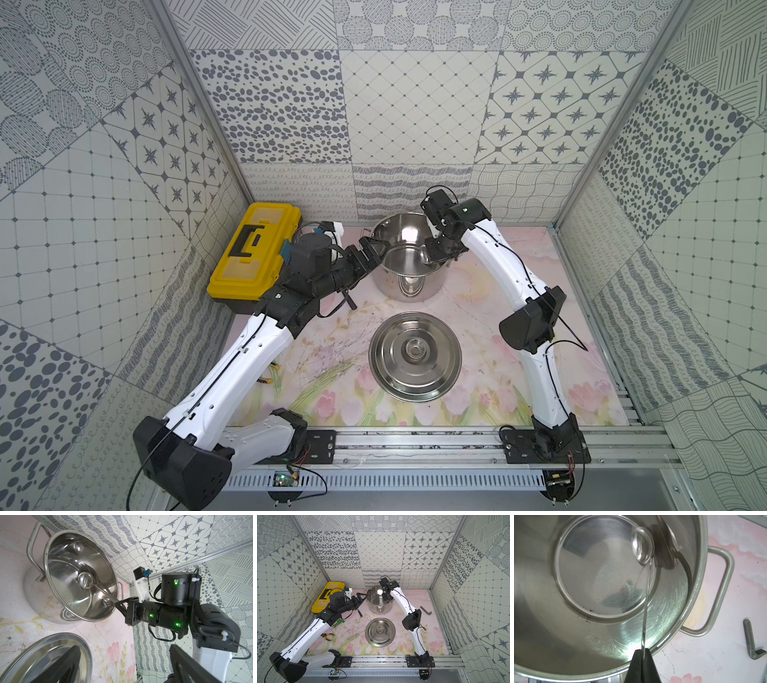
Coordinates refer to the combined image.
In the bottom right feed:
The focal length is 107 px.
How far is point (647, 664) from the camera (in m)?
0.074
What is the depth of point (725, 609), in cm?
31.3
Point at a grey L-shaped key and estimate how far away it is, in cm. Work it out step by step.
Pixel: (750, 637)
Opposite edges: (743, 627), (759, 657)
Apparent size = sqrt((759 - 743)^2 + (657 - 627)^2) = 34 px
True size ≈ 10.3 cm
Distance from the camera = focal length * true size / apparent size = 107 * 10.3 / 34 = 32.4 cm
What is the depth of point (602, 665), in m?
0.125
